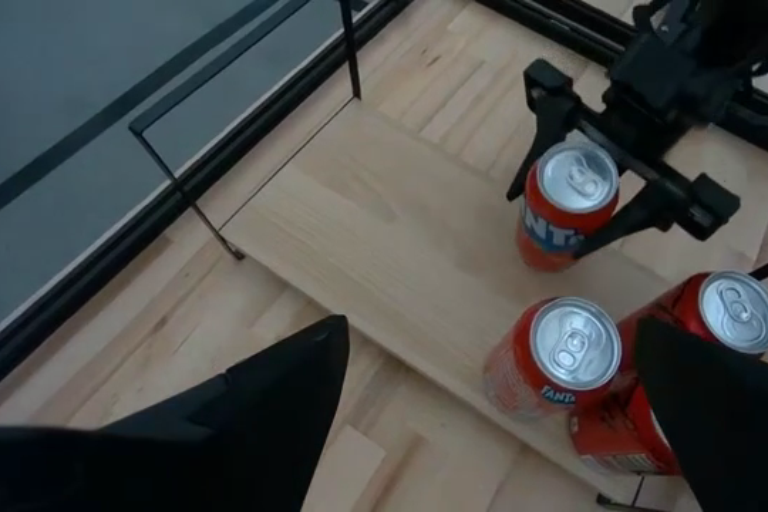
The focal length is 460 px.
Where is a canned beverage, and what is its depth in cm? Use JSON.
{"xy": [572, 178], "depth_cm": 31.3}
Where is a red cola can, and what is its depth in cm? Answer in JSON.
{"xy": [721, 306], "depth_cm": 28.7}
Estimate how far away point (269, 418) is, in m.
0.07
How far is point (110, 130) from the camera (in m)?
1.41
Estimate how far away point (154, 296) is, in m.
0.41
